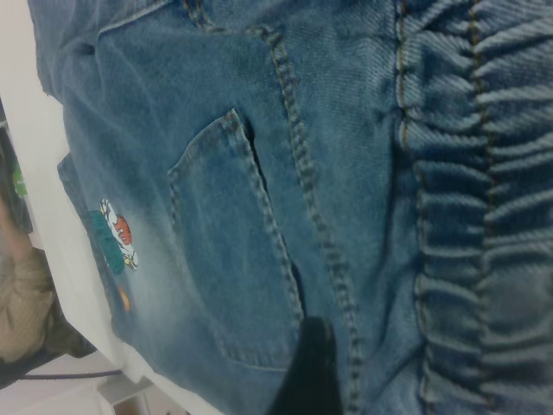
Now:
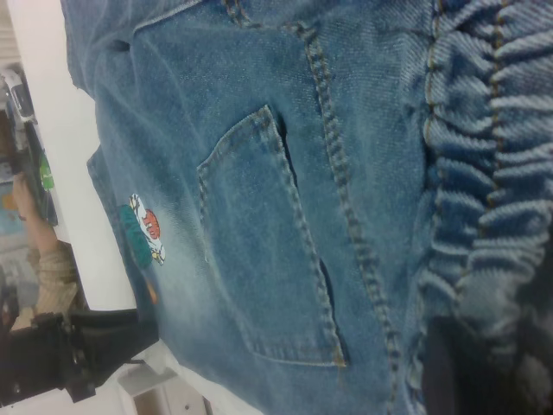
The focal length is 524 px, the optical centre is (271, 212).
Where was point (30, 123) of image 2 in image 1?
[3, 128]
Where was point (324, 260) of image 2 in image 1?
[297, 264]
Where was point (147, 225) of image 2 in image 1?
[118, 230]
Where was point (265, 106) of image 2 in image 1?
[232, 110]
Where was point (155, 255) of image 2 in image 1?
[127, 261]
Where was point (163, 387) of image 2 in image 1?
[144, 396]
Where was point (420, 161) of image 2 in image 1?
[385, 167]
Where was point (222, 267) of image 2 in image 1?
[194, 273]
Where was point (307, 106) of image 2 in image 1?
[273, 110]
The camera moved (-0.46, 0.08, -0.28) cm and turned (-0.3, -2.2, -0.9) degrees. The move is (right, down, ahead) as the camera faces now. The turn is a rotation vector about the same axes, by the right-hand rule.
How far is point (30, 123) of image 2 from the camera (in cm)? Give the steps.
In image 1: (3, 128)
Lens distortion: small
With the camera's turn undone = (3, 128) rotated by (0.3, 2.2, 0.9) degrees = (29, 123)
Shift in x = 29 − 30 = -1 px, too small to triangulate
Depth by eye ≈ 178.7 cm
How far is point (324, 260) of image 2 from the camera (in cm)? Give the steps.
In image 1: (297, 264)
Lens distortion: small
With the camera's turn undone = (297, 264) rotated by (0.3, 2.2, 0.9) degrees = (316, 262)
Shift in x = 316 − 324 = -8 px, too small to triangulate
Depth by eye ≈ 22.0 cm
